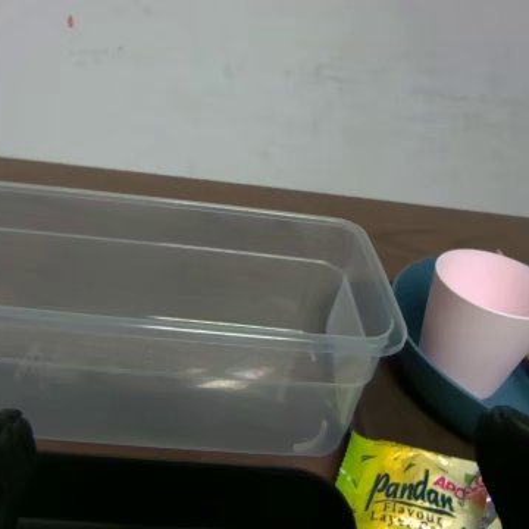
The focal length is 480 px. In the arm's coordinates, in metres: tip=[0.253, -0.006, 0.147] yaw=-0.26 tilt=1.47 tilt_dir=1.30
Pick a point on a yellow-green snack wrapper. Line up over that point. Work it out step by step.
Yellow-green snack wrapper: pixel (410, 487)
Spot straight below the gripper: below the picture
Offset right in the picture ≈ 0.098 m
Offset up in the picture ≈ 0.080 m
Picture right, in the arm's axes = (cos(yaw), sin(yaw)) = (cos(-0.26), sin(-0.26)) = (0.966, -0.257)
Picture up, in the arm's axes = (-sin(yaw), cos(yaw)) = (0.257, 0.966)
Move = offset right × picture right + offset up × picture up = 0.098 × (0.966, -0.257) + 0.080 × (0.257, 0.966) = (0.115, 0.052) m
Target = tip + move = (0.253, -0.006) + (0.115, 0.052) = (0.368, 0.046) m
Distance to move = √(0.115² + 0.052²) = 0.126 m
Lined up before the move (within 0.02 m)? 0.126 ≥ 0.02, so no
